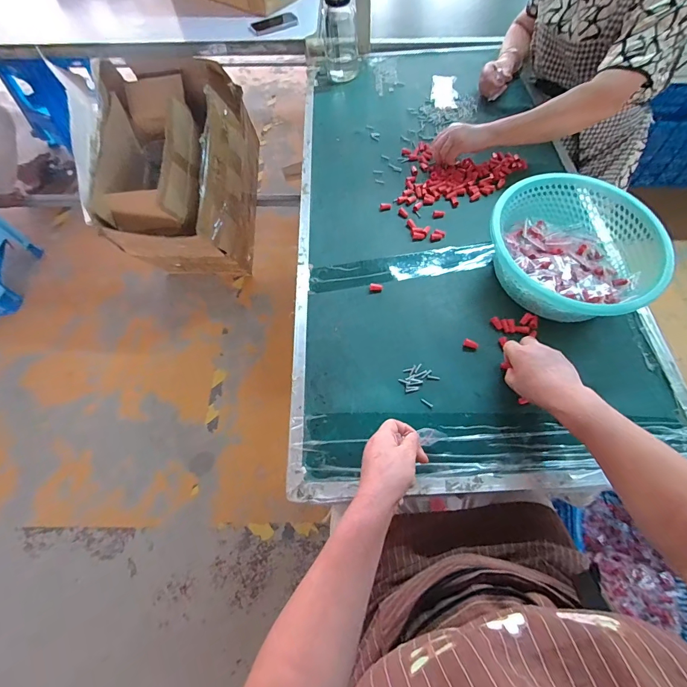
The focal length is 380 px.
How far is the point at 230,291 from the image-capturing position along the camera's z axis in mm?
1608

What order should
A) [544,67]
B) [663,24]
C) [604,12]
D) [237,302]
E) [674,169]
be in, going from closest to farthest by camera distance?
[663,24], [604,12], [544,67], [237,302], [674,169]

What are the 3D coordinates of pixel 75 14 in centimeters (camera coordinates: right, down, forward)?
(-113.6, -140.4, 159.6)

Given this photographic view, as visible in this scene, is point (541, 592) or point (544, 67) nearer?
point (541, 592)

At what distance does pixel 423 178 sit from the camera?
0.81m

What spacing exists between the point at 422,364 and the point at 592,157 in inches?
31.03

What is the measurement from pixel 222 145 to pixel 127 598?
1439mm

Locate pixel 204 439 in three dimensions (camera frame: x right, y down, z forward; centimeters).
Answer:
(-47.8, 32.8, 134.4)

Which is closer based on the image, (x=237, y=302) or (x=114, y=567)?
(x=114, y=567)

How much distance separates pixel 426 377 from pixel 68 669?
129.5 centimetres

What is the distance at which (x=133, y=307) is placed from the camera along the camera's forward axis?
1.66 meters

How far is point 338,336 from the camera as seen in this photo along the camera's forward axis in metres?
0.65

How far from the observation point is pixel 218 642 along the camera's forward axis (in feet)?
3.60

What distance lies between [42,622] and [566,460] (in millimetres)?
1427

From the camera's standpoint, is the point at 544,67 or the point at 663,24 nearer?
the point at 663,24

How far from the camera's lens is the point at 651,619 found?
1.01 meters

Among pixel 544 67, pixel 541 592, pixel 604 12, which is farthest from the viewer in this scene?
pixel 544 67

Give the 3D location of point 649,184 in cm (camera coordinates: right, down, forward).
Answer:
(162.6, -84.3, 190.8)

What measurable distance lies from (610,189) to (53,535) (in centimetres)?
171.7

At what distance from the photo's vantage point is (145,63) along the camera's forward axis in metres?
1.30

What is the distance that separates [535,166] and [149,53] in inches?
52.39

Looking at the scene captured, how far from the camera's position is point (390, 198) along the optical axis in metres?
0.80

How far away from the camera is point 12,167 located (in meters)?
1.57
